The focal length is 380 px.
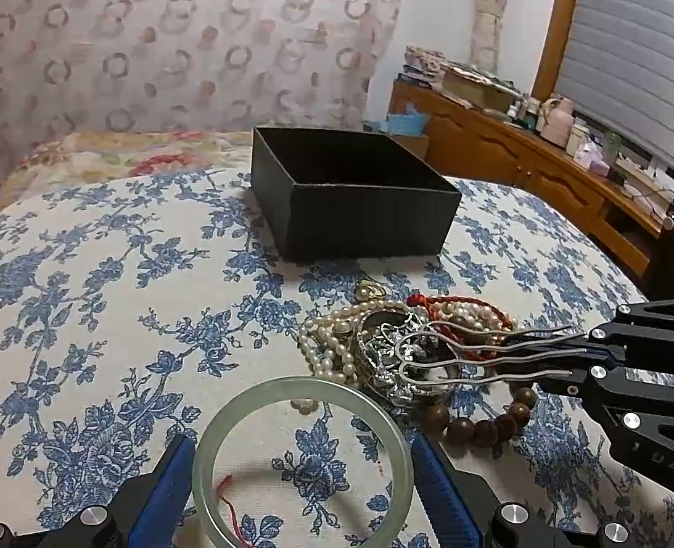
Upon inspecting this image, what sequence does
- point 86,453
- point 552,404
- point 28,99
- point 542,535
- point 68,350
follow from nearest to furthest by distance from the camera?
point 542,535 < point 86,453 < point 68,350 < point 552,404 < point 28,99

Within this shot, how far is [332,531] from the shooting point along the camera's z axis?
0.393ft

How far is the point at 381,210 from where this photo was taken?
0.811ft

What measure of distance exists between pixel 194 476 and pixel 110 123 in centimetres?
213.4

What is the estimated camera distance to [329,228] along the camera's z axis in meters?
0.242

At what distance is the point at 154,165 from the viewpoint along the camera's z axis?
104.7cm

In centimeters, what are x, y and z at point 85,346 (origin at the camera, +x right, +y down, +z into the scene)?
(-13.1, 3.3, 16.5)

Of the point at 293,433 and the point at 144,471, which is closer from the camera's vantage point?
the point at 144,471

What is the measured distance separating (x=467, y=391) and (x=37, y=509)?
0.217 m

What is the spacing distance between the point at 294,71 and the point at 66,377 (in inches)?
84.40

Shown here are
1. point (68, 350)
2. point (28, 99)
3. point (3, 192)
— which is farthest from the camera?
point (28, 99)

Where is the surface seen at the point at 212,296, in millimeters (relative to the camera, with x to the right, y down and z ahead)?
(-72, 12, 212)

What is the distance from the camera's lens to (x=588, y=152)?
1258 mm

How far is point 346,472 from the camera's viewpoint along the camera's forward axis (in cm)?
14.2

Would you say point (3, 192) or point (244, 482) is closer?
point (244, 482)

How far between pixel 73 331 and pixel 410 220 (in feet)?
0.740

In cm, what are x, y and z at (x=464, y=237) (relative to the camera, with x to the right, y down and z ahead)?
(11.7, -3.6, 33.6)

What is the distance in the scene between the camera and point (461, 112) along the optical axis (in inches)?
68.42

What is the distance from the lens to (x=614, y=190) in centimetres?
113.9

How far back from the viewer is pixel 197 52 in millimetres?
1660

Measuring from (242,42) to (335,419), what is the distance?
6.906 feet

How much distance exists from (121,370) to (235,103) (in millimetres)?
2075

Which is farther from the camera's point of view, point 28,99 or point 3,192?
point 28,99
